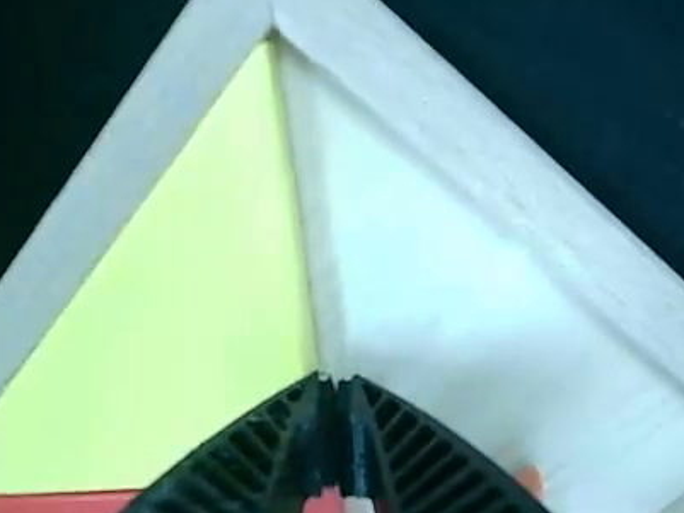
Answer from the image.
What distance is there between the surface at column 401, row 329 and the yellow triangle @ column 166, row 360?
Options: 0.020m | 0.040m | 0.029m | 0.057m
0.040m
Is the separation between the surface at column 543, row 126 and the camera under 0.05m?
Options: Yes | No
No
Check whether the distance from the camera to the yellow triangle @ column 166, row 360 is below 0.2m.
Options: No | Yes
Yes
how far away is the surface at column 294, row 268 from the camera in this shot
Options: 0.243m | 0.124m
0.124m
Tell me how far it is between the surface at column 157, row 360 and the surface at column 92, row 125.
Options: 0.020m | 0.005m | 0.010m | 0.040m
0.040m
